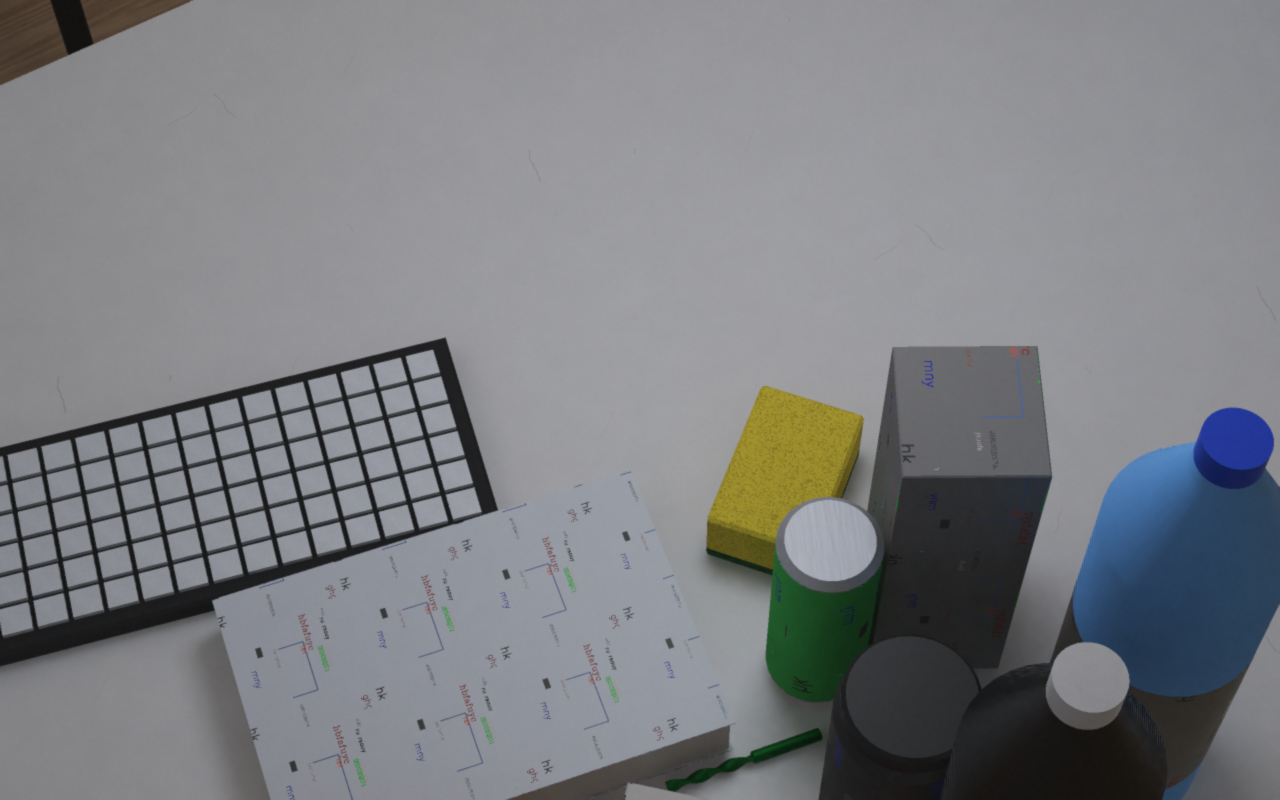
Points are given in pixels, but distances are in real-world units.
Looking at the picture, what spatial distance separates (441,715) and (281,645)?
9.4 centimetres

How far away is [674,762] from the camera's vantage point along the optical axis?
48.03 inches

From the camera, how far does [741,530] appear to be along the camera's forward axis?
125.6 centimetres

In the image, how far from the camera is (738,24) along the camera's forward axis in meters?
1.495

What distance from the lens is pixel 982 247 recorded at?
4.598ft

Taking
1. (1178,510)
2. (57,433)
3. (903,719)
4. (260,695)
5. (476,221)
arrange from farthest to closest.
(476,221) > (57,433) > (260,695) > (903,719) > (1178,510)

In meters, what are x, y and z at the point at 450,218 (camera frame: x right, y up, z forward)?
(-0.114, 0.109, 1.415)

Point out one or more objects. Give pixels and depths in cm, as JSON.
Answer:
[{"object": "box", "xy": [958, 493], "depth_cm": 109.4}, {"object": "keyboard", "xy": [229, 495], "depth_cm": 129.8}]

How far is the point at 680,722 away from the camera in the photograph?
1.201 m

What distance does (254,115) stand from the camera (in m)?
1.458

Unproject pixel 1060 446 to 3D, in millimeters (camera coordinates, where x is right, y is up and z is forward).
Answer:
(238, -26, 1328)

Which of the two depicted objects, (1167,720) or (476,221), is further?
(476,221)

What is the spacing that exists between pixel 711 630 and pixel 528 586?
4.09 inches

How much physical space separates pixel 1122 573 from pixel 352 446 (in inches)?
18.61

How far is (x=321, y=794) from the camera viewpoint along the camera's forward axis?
3.876 ft

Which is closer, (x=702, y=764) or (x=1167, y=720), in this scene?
(x=1167, y=720)

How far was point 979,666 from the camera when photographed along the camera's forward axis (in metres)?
1.251

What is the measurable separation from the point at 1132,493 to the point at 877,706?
15.8cm
